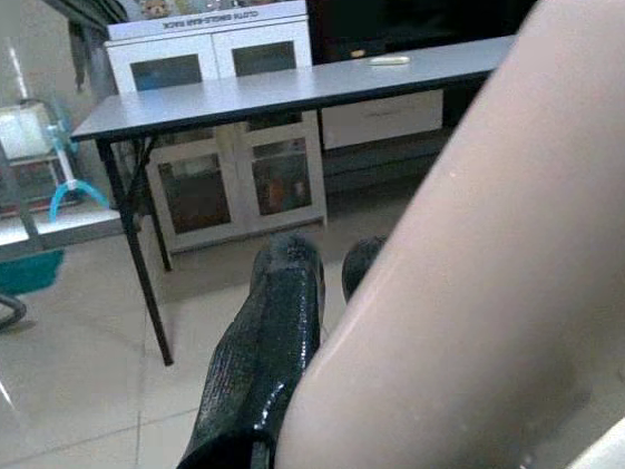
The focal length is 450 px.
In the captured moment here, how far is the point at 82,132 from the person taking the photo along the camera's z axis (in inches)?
36.96

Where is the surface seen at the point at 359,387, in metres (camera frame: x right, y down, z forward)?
(0.007, 0.021, 0.064)

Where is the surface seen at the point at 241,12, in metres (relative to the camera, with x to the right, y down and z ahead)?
(-0.227, -0.707, 1.424)

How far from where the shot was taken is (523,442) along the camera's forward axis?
6.3 cm

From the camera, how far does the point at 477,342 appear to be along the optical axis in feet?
0.179

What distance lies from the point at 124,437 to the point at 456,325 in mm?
1128

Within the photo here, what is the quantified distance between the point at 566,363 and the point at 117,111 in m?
1.224

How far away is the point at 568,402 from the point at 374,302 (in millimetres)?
28

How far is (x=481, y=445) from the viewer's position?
0.201 feet

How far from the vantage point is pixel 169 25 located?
1.379 metres

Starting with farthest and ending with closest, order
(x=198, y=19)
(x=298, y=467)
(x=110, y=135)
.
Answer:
(x=198, y=19), (x=110, y=135), (x=298, y=467)

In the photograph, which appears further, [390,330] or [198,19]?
[198,19]

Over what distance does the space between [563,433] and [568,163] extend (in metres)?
0.040

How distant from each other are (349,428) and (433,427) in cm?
1.2

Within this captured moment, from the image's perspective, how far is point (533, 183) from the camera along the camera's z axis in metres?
0.048

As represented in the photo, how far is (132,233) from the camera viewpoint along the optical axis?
3.373ft

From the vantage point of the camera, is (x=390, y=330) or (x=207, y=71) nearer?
(x=390, y=330)

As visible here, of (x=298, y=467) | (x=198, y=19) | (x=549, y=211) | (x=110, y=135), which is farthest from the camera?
(x=198, y=19)

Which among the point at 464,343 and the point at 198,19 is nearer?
the point at 464,343

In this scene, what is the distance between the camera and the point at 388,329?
0.061m

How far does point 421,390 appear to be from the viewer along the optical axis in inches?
2.33

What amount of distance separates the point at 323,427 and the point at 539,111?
0.051 meters

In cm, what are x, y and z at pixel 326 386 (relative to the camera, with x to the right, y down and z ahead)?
(0.2, 2.2, 6.7)
